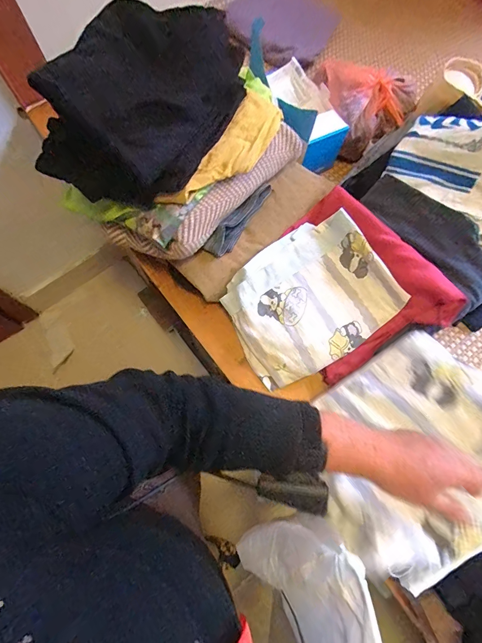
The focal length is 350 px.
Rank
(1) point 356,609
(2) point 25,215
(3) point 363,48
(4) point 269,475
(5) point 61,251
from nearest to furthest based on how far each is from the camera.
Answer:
(1) point 356,609 < (4) point 269,475 < (3) point 363,48 < (2) point 25,215 < (5) point 61,251

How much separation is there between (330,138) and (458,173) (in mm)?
235

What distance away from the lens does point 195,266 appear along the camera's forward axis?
0.601 meters

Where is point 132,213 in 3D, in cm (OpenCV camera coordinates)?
(-16.2, -16.0, 52.4)

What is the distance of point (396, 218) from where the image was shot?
22.32 inches

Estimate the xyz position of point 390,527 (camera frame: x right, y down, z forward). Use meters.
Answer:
(0.167, 0.229, 0.392)

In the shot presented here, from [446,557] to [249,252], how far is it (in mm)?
486

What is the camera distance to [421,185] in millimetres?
558

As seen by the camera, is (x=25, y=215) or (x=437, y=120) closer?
(x=437, y=120)

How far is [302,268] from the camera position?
1.973ft

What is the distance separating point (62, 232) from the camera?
1163mm

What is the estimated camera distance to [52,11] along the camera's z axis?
91.3 centimetres

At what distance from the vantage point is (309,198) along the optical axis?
626 mm

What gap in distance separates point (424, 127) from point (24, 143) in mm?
873

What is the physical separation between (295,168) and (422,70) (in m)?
0.506

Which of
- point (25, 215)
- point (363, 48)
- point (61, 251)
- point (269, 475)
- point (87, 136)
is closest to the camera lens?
point (269, 475)

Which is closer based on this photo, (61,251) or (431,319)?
(431,319)

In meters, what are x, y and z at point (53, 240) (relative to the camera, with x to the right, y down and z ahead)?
(-0.623, -0.267, 1.167)

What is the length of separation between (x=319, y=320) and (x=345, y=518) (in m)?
0.285

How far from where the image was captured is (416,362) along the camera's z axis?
0.479 meters

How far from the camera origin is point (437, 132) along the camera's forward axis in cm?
54.5

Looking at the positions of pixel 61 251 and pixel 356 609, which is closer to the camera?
pixel 356 609

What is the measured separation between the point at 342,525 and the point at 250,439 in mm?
192
